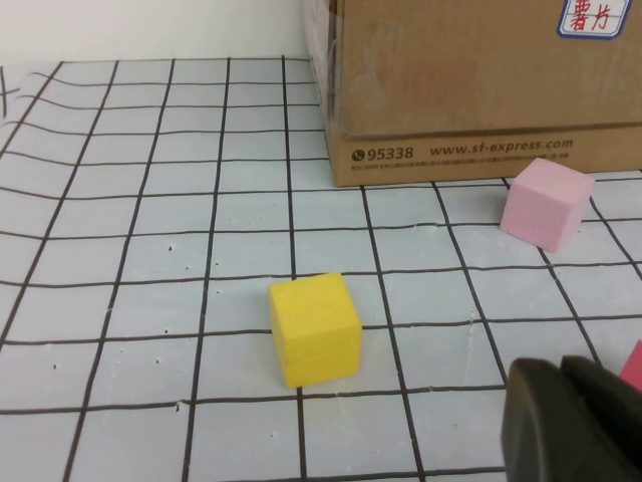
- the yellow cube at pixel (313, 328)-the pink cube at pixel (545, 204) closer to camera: The yellow cube.
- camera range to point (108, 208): 15.2 in.
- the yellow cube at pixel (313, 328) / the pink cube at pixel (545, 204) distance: 6.5 in.
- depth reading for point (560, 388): 3.8 in.
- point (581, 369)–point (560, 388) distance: 0.4 in.
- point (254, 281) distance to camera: 13.2 in.
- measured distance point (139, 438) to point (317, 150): 9.8 in.
